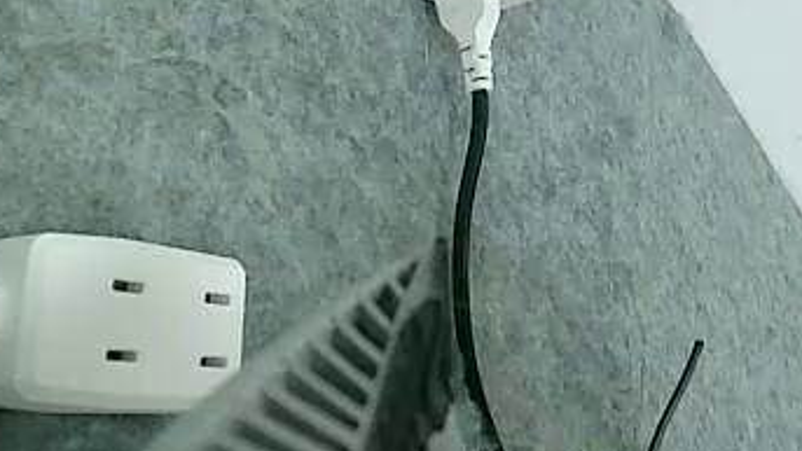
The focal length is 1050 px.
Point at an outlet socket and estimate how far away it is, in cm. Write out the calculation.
Pixel: (111, 323)
Endpoints: (85, 413), (89, 238)
Size in the image = √((89 − 85)² + (413 − 238)²) = 175 px
Actual size ≈ 2.9 cm
Distance = focal length × actual size / size in the image = 1050 × 2.9 / 175 = 17.4 cm
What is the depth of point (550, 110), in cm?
39.5
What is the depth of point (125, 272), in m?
0.186
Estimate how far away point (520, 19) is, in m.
0.396
